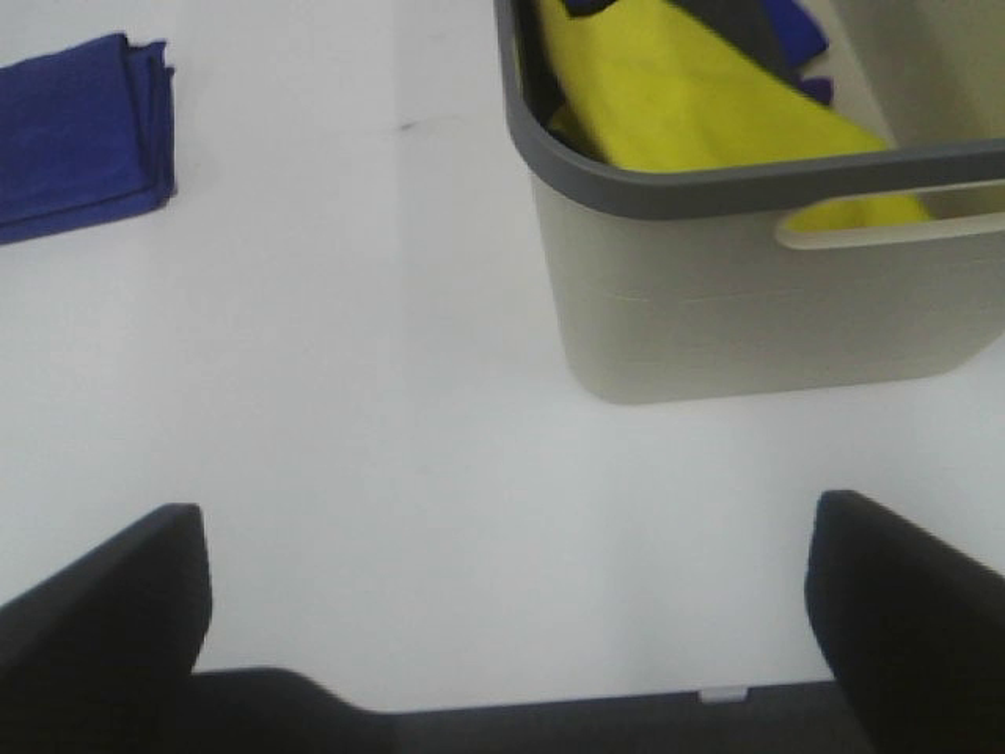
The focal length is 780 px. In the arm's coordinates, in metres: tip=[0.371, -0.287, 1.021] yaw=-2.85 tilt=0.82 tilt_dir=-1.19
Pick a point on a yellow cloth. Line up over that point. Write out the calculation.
Yellow cloth: pixel (707, 110)
Going straight down, the gripper lands at: (549, 675)
Error right in the picture ≈ 0.094 m
Error up in the picture ≈ 0.266 m
Picture right, in the arm's axes = (cos(yaw), sin(yaw)) = (cos(-2.85), sin(-2.85)) = (-0.958, -0.287)
Picture up, in the arm's axes = (-sin(yaw), cos(yaw)) = (0.287, -0.958)
Move = error right × picture right + error up × picture up = 0.094 × (-0.958, -0.287) + 0.266 × (0.287, -0.958) = (-0.014, -0.282) m
Target = tip + move = (0.371, -0.287) + (-0.014, -0.282) = (0.357, -0.569) m
Length of the move = √((-0.014)² + (-0.282)²) = 0.282 m
Lined up before the move (within 0.02 m)? 0.282 ≥ 0.02, so no
